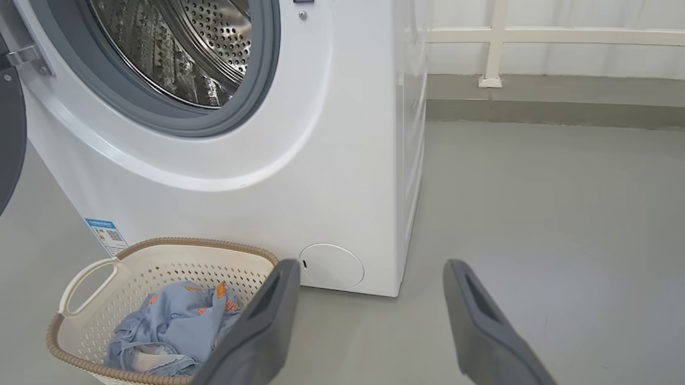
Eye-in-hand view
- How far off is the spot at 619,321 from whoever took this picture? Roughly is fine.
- 51 cm.
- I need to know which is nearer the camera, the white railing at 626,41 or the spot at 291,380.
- The spot at 291,380.
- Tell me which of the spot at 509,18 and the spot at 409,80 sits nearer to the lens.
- The spot at 409,80.
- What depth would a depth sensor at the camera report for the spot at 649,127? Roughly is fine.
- 99 cm.
